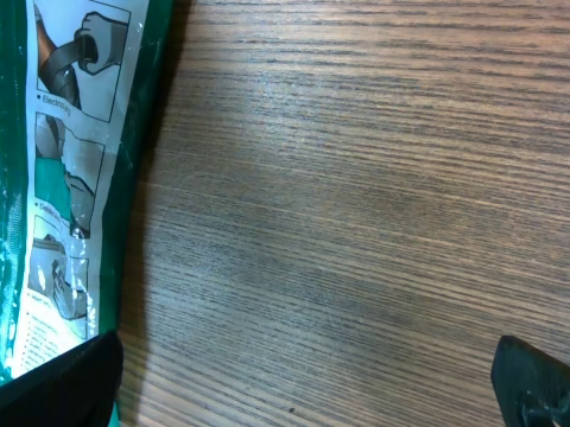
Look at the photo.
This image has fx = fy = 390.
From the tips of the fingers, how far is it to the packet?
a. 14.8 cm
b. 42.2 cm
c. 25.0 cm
a
